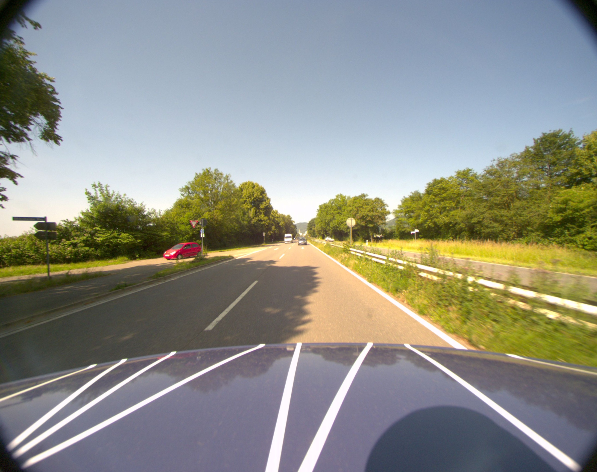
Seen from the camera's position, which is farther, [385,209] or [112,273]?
[385,209]

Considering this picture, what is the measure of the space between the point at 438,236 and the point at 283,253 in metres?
32.9

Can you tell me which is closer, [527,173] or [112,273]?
[112,273]

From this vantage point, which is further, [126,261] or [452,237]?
[452,237]

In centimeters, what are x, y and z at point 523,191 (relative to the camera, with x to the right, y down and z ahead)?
(2602, -543, 2440)

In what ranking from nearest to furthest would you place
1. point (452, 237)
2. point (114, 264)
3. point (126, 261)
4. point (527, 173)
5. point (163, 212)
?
point (114, 264) < point (126, 261) < point (527, 173) < point (163, 212) < point (452, 237)

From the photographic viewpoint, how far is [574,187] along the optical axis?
62.9 ft

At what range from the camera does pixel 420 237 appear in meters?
45.8

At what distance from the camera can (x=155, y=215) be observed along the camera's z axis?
2557cm

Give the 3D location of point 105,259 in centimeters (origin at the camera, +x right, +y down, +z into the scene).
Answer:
(-1727, 188, 1868)

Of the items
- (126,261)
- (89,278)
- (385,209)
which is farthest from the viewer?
(385,209)

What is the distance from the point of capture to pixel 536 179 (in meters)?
23.7

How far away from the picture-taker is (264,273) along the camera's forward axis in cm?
981

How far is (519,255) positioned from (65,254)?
3262cm

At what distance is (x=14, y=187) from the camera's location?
23.9ft

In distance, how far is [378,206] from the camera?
49.5m

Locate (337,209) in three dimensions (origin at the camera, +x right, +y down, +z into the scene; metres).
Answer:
(14.19, -10.94, 78.74)

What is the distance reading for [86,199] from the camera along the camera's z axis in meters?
18.3

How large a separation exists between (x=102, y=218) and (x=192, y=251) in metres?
8.27

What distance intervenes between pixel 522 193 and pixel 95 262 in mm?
42851

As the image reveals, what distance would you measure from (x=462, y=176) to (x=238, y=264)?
3804cm

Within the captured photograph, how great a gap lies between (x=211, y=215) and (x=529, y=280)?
34025 mm

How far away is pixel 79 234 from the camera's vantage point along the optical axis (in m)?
17.8
